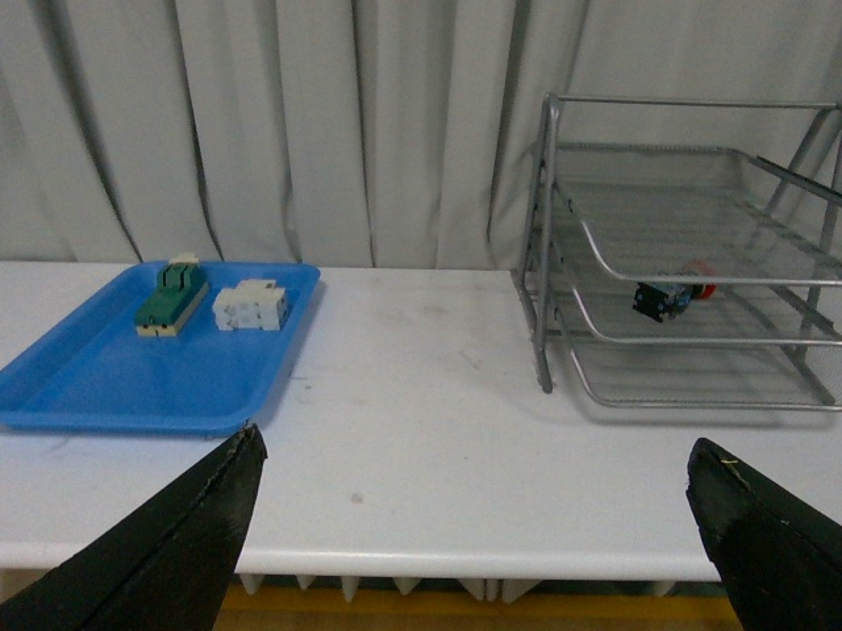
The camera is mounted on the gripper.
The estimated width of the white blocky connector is 85 mm.
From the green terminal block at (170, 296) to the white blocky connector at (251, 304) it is 110 mm.
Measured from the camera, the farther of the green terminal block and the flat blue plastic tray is the green terminal block.
